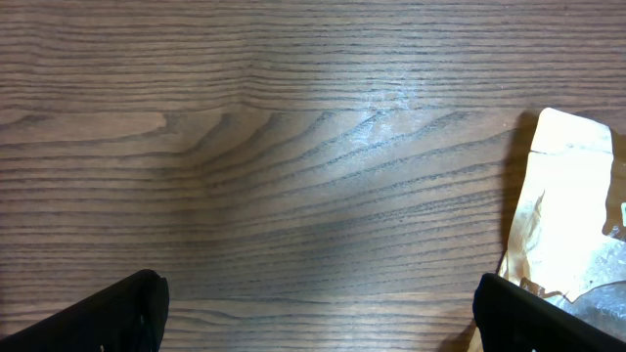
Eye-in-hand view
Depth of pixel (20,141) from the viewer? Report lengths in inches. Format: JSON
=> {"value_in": 7.7}
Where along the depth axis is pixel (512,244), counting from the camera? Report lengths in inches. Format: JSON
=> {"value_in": 8.2}
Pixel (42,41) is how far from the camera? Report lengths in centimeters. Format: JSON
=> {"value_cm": 18.9}
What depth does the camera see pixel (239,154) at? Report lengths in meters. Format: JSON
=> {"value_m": 0.198}
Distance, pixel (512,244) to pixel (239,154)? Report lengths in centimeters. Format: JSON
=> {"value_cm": 18.7}
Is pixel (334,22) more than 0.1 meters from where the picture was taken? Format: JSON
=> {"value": true}
